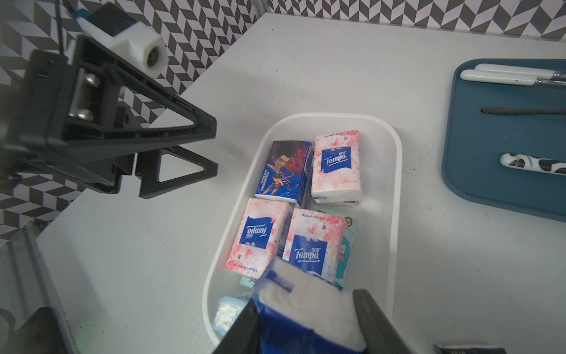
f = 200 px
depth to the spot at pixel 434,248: 208 millimeters
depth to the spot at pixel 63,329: 272 millimeters
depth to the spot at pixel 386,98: 305 millimeters
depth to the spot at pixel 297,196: 216 millimeters
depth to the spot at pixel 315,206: 243 millimeters
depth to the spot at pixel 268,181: 230 millimeters
